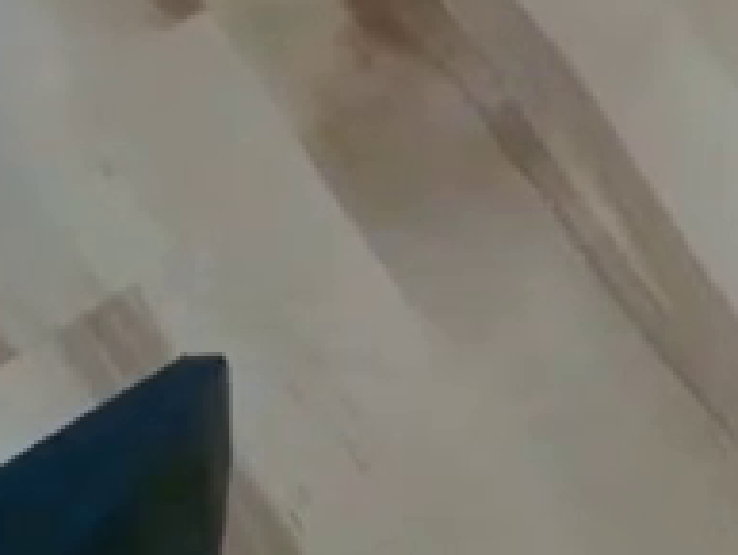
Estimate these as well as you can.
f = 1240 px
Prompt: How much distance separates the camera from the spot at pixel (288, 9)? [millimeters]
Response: 268 millimeters.

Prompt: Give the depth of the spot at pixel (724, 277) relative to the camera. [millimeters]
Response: 258 millimeters.

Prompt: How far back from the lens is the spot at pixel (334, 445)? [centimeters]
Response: 24.8 centimeters.

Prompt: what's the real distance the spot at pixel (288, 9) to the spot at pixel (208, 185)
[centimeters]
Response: 4.3 centimeters.

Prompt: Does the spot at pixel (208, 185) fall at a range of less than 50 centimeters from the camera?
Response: Yes.

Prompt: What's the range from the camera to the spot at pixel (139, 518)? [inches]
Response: 3.1 inches.

